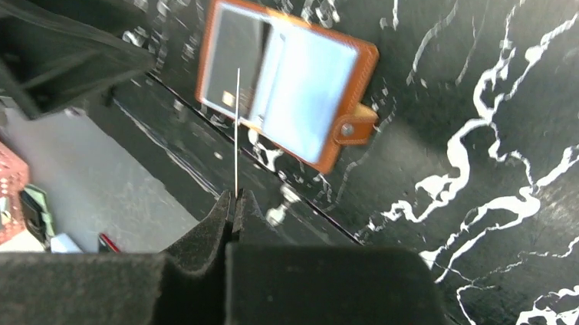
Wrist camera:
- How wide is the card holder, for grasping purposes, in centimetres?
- ~9.8 cm
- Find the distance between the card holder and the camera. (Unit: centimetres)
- ~25.4 cm
